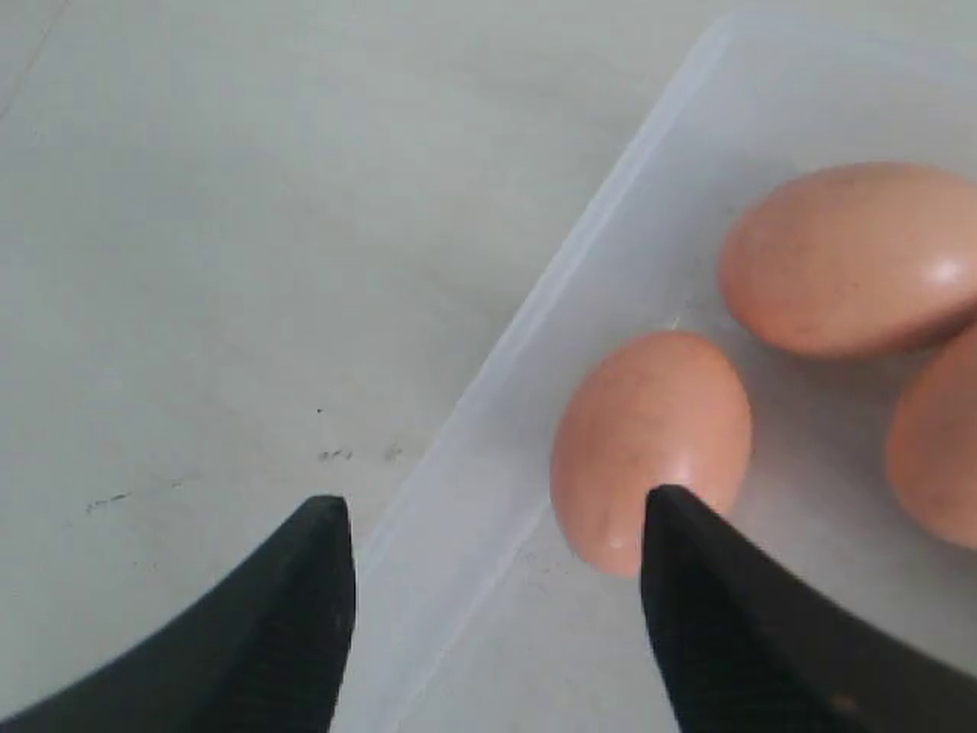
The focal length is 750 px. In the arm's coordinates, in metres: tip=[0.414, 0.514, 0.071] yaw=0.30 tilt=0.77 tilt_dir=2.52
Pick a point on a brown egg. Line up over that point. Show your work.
Brown egg: pixel (655, 449)
Going straight down, the gripper lands at: (605, 542)
Gap right in the image ≈ 0.013 m
Gap up in the image ≈ 0.019 m
Image right, in the arm's axes = (cos(yaw), sin(yaw)) = (cos(0.30), sin(0.30)) = (0.955, 0.296)
Image up, in the arm's axes = (-sin(yaw), cos(yaw)) = (-0.296, 0.955)
Move = gap right × image right + gap up × image up = 0.013 × (0.955, 0.296) + 0.019 × (-0.296, 0.955) = (0.007, 0.022) m
Target = tip + move = (0.414, 0.514) + (0.007, 0.022) = (0.421, 0.536) m
Distance to move = √(0.007² + 0.022²) = 0.023 m
Lined up before the move (within 0.02 m)? 0.023 ≥ 0.02, so no
